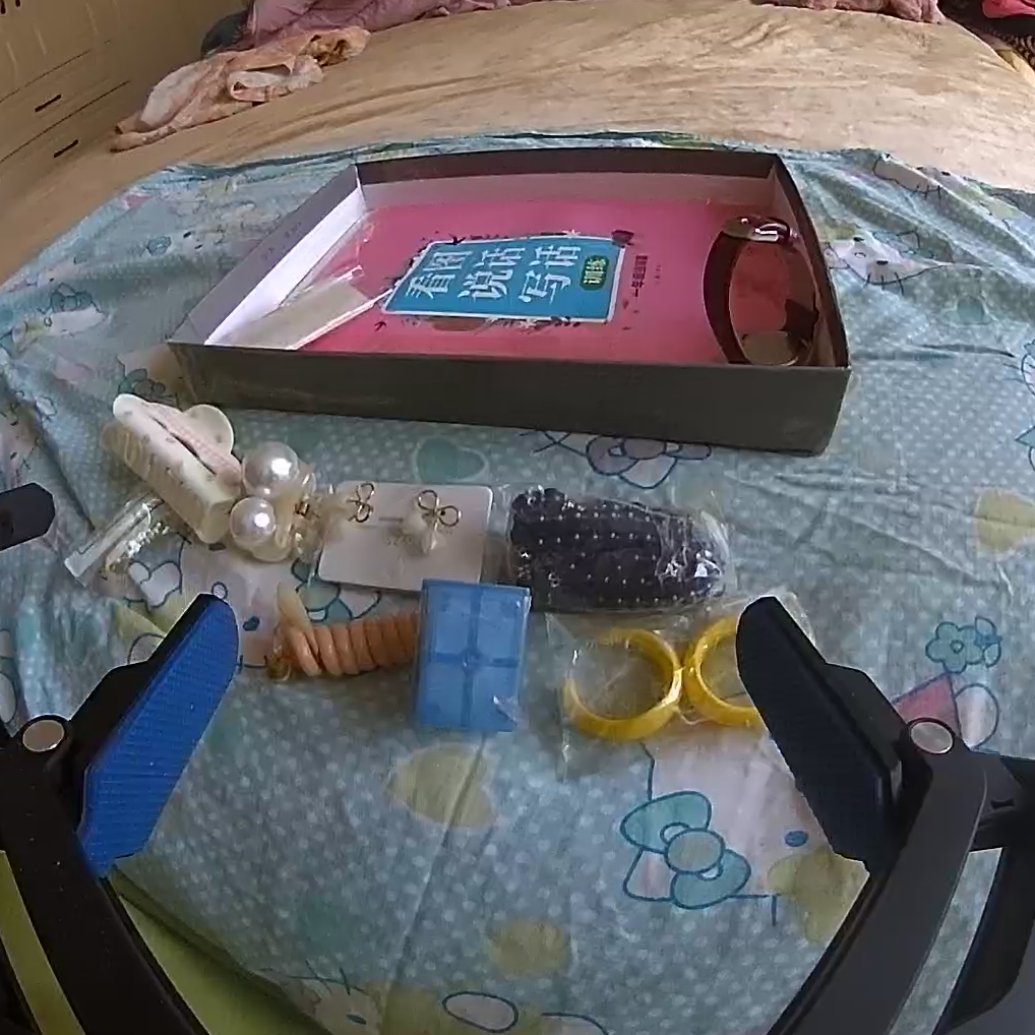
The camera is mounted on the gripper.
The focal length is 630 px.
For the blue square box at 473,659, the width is 30 mm.
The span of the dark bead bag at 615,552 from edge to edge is 35 mm.
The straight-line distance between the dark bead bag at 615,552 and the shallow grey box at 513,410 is 78 mm.
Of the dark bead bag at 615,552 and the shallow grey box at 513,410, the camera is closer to the dark bead bag.
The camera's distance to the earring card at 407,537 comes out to 218 mm.
